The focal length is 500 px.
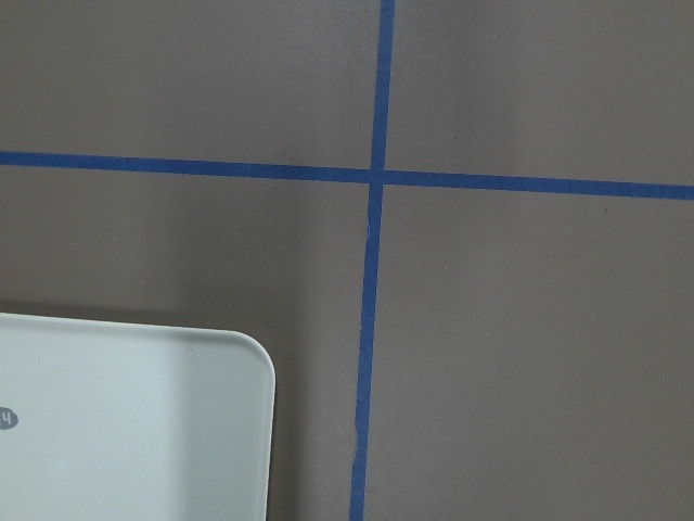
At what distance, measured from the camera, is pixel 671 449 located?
357mm

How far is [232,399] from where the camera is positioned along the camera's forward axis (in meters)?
0.361

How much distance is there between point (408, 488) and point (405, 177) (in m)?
0.226

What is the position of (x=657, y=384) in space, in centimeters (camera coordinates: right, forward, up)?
(22.2, 35.8, -9.0)

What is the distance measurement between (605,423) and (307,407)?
215 millimetres

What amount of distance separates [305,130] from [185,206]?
0.103 m

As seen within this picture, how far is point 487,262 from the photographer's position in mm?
361

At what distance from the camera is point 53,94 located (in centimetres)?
36.9

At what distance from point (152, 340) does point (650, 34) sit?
1.379 ft

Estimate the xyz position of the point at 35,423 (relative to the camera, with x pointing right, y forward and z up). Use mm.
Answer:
(-230, 368, -122)

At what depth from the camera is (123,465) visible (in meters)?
0.366

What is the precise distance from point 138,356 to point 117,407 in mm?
41

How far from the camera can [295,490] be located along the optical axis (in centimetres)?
36.4

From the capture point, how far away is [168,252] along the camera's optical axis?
367 mm

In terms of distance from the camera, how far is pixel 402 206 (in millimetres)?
362

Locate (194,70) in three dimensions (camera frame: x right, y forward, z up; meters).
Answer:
(-0.112, 0.366, 0.138)

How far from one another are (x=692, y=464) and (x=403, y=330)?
228 mm

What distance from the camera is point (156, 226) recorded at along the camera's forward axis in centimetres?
36.7
